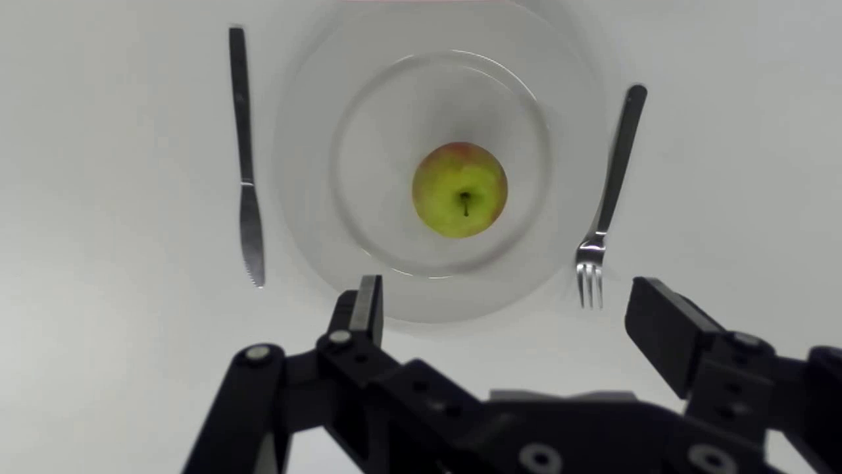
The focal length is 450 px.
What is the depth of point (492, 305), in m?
0.401
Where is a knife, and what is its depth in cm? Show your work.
Position in the image: (242, 124)
Opposite edges: (232, 27), (255, 285)
Apparent size = √((255 − 232)² + (285 − 27)²) = 259 px
Actual size ≈ 20.2 cm
Depth = focal length × actual size / apparent size = 450 × 20.2 / 259 = 35.1 cm
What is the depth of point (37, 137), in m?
0.339
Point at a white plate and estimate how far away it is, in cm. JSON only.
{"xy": [389, 151], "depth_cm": 35.7}
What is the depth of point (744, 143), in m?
0.381
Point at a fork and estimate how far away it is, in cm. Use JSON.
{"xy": [619, 158], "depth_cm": 37.5}
